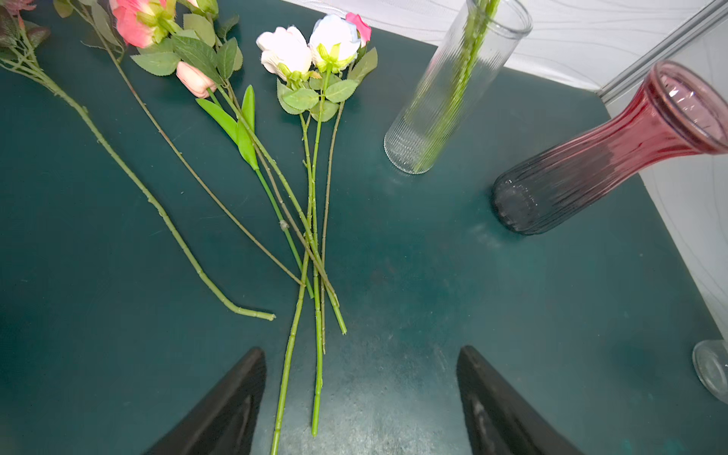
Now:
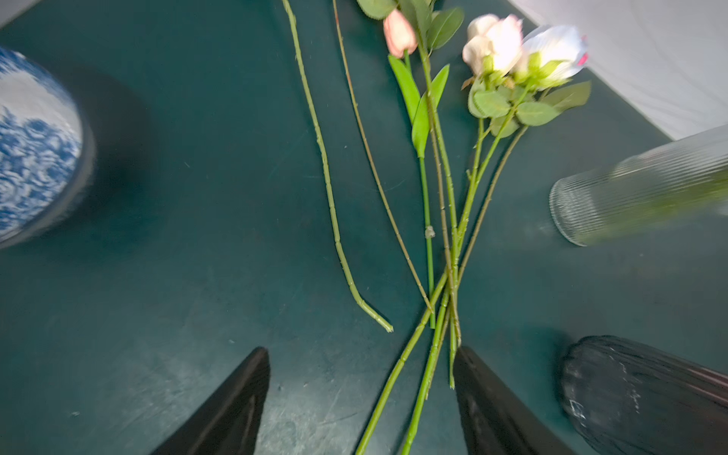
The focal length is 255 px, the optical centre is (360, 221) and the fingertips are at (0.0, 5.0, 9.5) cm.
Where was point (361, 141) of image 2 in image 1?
[196, 181]
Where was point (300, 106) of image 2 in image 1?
[123, 179]
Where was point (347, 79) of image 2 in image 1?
[162, 136]
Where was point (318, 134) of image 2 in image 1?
[148, 194]
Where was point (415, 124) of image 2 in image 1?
[240, 145]
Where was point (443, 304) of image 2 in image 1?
[315, 274]
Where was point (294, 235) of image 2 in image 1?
[156, 287]
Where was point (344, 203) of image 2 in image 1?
[197, 239]
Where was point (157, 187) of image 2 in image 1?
out of view
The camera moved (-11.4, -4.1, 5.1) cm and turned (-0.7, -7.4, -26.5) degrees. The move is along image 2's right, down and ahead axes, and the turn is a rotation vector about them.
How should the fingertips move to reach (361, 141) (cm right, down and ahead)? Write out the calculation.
Match in image 1: (196, 181)
Lens distortion: small
Corrected for the turn = (196, 181) rotated by (0.7, 7.4, 26.5) degrees = (270, 123)
Shift in x = 270 - 361 = -91 px
Pixels from centre = 270 - 360 = -90 px
Depth = (focal length * move right - pixels from centre * move ahead) / shift = (255 * (-11.4) - (-90) * 5.1) / (-91) = (-2907 - (-459)) / (-91) = -2448 / (-91) = 26.9 cm
Right of the camera: about 0.2 cm
Down from the camera: about -7.8 cm
Offset = (right, down, depth) - fingertips = (0.2, -7.8, 26.9) - (0.0, 5.0, 9.5) = (0.2, -12.8, 17.4) cm
Would closing now pinch that exact spot? no
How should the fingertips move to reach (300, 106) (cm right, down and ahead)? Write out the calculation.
Match in image 1: (123, 179)
Lens distortion: small
Corrected for the turn = (123, 179) rotated by (0.7, 7.4, 26.5) degrees = (215, 95)
Shift in x = 215 - 300 = -85 px
Pixels from centre = 215 - 360 = -145 px
Depth = (focal length * move right - pixels from centre * move ahead) / shift = (255 * (-11.4) - (-145) * 5.1) / (-85) = (-2907 - (-739.5)) / (-85) = -2167.5 / (-85) = 25.5 cm
Right of the camera: about -6.0 cm
Down from the camera: about -10.7 cm
Offset = (right, down, depth) - fingertips = (-6.0, -10.7, 25.5) - (0.0, 5.0, 9.5) = (-6.0, -15.7, 16.0) cm
Would closing now pinch that exact spot? no
